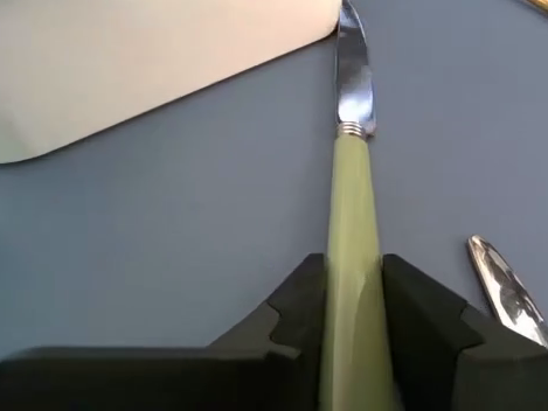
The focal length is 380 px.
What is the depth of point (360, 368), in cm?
8.0
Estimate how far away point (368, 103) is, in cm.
13.6
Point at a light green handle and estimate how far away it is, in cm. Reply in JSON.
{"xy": [356, 388], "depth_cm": 7.8}
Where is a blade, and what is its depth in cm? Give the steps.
Pixel: (352, 65)
Edge pixels: (337, 67), (370, 66)
Size in pixels = sqrt((370 - 337)**2 + (67 - 66)**2) = 33 px
True size ~ 1.3 cm
Depth = focal length * true size / size in pixels = 380 * 1.3 / 33 = 15.0 cm
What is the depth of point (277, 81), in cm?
15.0
